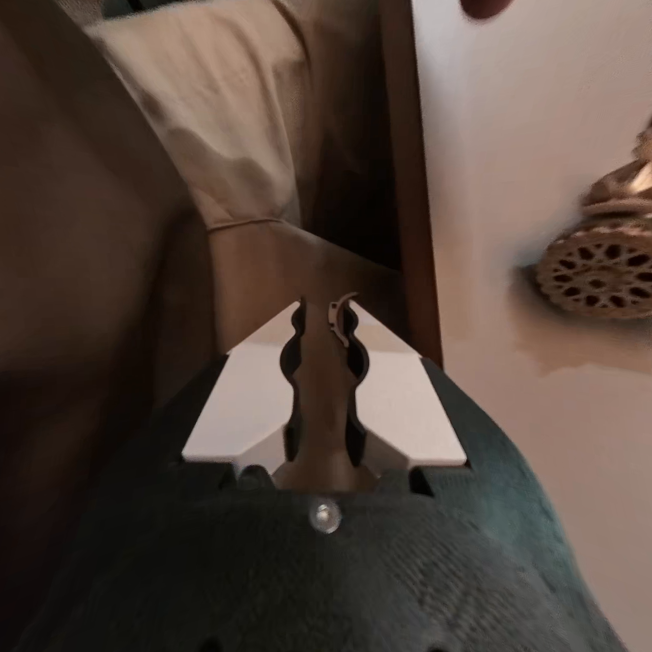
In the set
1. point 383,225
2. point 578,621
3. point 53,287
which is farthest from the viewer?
point 383,225

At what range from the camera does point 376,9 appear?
0.174 meters

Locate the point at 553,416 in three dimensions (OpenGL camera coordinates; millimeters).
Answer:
(89, -36, -107)

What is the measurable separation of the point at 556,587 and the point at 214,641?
0.053 metres

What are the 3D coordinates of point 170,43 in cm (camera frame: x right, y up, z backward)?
(-9.8, 17.8, -17.3)

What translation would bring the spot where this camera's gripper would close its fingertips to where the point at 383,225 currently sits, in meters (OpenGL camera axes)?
(0.036, 0.049, -0.020)

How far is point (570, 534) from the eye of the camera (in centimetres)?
10.9

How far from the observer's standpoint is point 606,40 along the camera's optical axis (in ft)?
0.334

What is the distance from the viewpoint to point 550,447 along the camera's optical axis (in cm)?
10.8

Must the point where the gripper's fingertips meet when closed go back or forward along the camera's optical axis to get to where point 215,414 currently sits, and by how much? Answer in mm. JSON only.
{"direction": "back", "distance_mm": 79}

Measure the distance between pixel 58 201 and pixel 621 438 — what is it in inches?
7.95

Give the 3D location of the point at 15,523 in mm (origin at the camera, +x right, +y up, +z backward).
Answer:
(-74, -47, -65)

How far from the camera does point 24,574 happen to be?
82mm

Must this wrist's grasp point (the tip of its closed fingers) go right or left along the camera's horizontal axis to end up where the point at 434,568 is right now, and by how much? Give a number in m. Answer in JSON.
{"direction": "right", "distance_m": 0.017}

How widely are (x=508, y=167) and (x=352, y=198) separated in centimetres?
11.0

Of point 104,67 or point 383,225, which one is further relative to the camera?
point 383,225

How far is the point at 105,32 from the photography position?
16.1 cm

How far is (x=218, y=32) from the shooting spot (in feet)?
0.620

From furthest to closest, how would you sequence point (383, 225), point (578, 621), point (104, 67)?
point (383, 225) > point (104, 67) > point (578, 621)

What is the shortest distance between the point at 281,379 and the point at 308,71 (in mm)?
229

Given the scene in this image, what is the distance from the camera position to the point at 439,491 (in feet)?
0.188

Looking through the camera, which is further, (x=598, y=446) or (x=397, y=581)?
(x=598, y=446)

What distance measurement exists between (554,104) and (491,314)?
81 mm

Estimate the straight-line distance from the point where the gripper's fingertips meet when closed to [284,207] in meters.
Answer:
0.069

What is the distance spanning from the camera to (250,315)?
0.154m

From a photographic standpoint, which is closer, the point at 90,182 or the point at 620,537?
the point at 90,182

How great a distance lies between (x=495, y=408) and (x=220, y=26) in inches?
11.40
